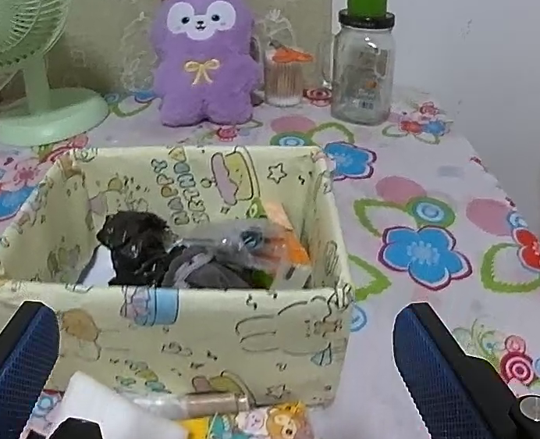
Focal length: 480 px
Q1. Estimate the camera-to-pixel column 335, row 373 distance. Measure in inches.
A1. 9.9 inches

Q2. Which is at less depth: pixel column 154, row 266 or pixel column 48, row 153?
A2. Pixel column 154, row 266

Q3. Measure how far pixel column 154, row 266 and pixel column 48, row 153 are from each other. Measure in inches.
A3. 12.7 inches

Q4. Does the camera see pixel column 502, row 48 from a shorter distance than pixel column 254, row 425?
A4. Nope

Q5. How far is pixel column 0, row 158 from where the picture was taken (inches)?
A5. 21.0 inches

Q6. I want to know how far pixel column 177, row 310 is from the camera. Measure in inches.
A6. 8.6 inches

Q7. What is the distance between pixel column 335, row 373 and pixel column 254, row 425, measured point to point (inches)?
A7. 2.0 inches

